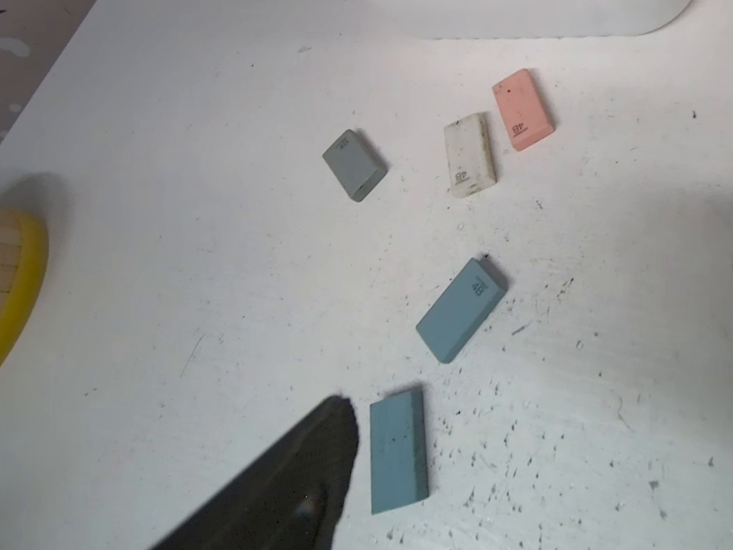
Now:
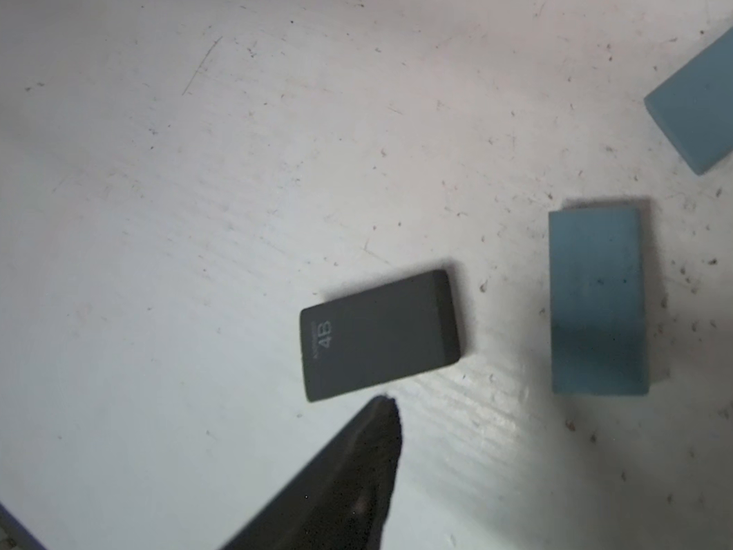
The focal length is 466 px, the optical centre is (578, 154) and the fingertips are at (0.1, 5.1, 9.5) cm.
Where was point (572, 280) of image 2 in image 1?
[380, 443]
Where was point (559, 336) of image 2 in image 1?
[374, 479]
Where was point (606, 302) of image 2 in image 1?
[397, 451]
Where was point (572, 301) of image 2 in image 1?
[380, 455]
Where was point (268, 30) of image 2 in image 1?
[230, 325]
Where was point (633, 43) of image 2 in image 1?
[418, 293]
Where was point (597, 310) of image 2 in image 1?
[392, 457]
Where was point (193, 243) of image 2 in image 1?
[182, 474]
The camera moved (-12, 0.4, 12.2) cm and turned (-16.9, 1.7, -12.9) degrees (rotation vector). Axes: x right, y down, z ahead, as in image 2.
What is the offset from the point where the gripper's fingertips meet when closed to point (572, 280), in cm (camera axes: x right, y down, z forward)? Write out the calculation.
Same point in image 1: (380, 443)
Lens distortion: small
With the camera's turn undone = (380, 443) rotated by (16.9, -1.7, 12.9) degrees = (347, 236)
Shift in x = 347 - 572 = -225 px
Pixels from centre = 347 - 578 = -231 px
Depth = (focal length * move right - pixels from centre * move ahead) / shift = (466 * (-12) - (-231) * 12.2) / (-225) = (-5592 - (-2818.2)) / (-225) = -2773.8 / (-225) = 12.3 cm
Right of the camera ~ -0.1 cm
Down from the camera ~ 3.1 cm
From the fingertips = (right, down, depth) - fingertips = (-0.1, 3.1, 12.3) - (0.1, 5.1, 9.5) = (-0.2, -2.0, 2.8) cm
Is that point where the fingertips would close? no
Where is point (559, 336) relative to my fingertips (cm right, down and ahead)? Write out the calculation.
Same point in image 1: (374, 479)
Lens distortion: small
With the camera's turn undone = (374, 479) rotated by (16.9, -1.7, 12.9) degrees = (339, 263)
Shift in x = 339 - 559 = -220 px
Pixels from centre = 339 - 578 = -239 px
Depth = (focal length * move right - pixels from centre * move ahead) / shift = (466 * (-12) - (-239) * 12.2) / (-220) = (-5592 - (-2915.8)) / (-220) = -2676.2 / (-220) = 12.2 cm
Right of the camera ~ -0.5 cm
Down from the camera ~ 4.4 cm
From the fingertips = (right, down, depth) - fingertips = (-0.5, 4.4, 12.2) - (0.1, 5.1, 9.5) = (-0.6, -0.7, 2.7) cm
Is that point where the fingertips would close? no
